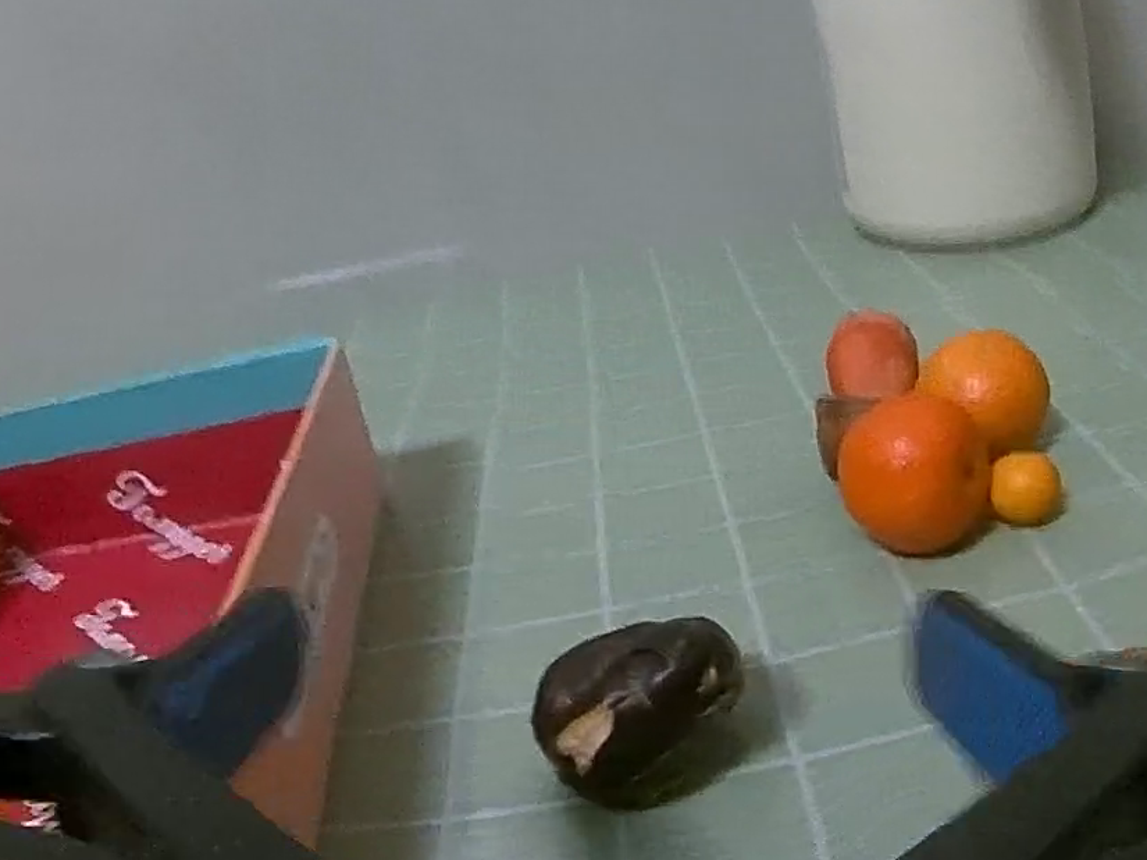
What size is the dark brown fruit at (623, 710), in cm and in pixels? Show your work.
True size: about 3.9 cm
Opposite edges: (574, 788), (683, 618)
Size in pixels = sqrt((683 - 574)^2 + (788 - 618)^2) = 202 px
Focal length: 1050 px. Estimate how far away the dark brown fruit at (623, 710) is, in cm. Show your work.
Distance = focal length * true size / size in pixels = 1050 * 3.9 / 202 = 20.3 cm
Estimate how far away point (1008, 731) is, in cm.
10.9
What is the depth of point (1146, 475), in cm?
26.0
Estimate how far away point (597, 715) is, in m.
0.18
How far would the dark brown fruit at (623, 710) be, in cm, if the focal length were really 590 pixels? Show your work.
Distance = focal length * true size / size in pixels = 590 * 3.9 / 202 = 11.4 cm
